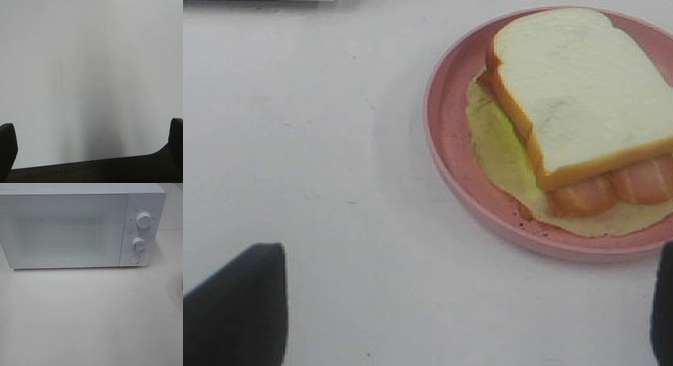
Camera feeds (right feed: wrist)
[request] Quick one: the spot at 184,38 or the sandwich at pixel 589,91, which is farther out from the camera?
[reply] The spot at 184,38
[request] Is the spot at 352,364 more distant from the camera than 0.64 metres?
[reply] No
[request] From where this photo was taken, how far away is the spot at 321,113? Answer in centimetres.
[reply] 47.0 centimetres
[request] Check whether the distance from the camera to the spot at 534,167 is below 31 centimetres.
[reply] No
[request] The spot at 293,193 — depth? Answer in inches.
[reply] 17.0 inches
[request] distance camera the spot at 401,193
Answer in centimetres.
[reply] 43.0 centimetres
